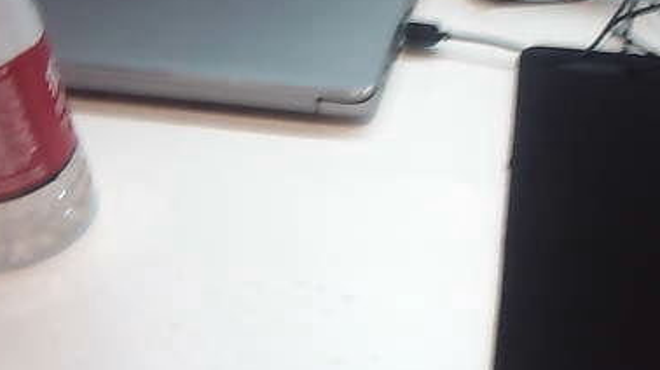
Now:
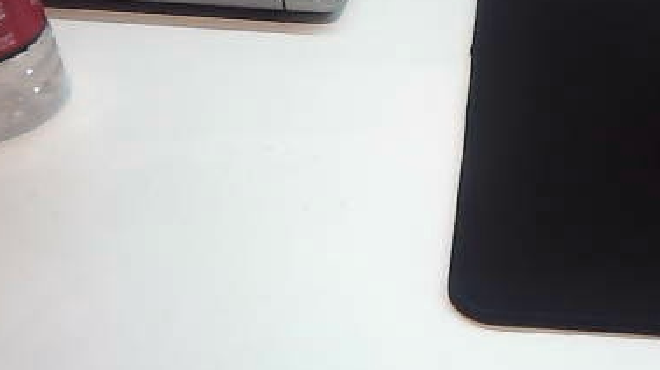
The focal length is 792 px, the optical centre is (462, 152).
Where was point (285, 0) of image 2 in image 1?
[319, 105]
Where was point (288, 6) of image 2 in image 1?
[322, 110]
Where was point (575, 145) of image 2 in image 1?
[616, 292]
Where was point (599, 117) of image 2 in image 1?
[641, 257]
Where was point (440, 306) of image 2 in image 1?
out of view
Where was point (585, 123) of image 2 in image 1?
[627, 263]
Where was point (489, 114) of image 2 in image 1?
[527, 248]
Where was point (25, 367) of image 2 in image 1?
out of view
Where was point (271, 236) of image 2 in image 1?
out of view
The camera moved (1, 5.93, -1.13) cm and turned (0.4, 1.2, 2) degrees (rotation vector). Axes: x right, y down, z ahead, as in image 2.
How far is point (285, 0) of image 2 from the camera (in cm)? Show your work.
Same point in image 1: (319, 105)
Lens distortion: small
With the camera's turn undone = (319, 105) rotated by (-0.4, -1.2, -2) degrees = (300, 116)
Disparity in y = 116 - 0 = 116 px
Pixels from centre = 116 - 152 = -36 px
Depth = (focal length × move down - pixels from centre × move ahead) / disparity = (792 × 5.93 - (-36) × (-1.13)) / 116 = (4696.56 - 40.68) / 116 = 4655.88 / 116 = 40.1 cm
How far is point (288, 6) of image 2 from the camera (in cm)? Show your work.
Same point in image 1: (322, 110)
Lens distortion: small
With the camera's turn undone = (322, 110) rotated by (-0.4, -1.2, -2) degrees = (304, 121)
Disparity in y = 121 - 6 = 115 px
Pixels from centre = 121 - 152 = -31 px
Depth = (focal length × move down - pixels from centre × move ahead) / disparity = (792 × 5.93 - (-31) × (-1.13)) / 115 = (4696.56 - 35.03) / 115 = 4661.53 / 115 = 40.5 cm
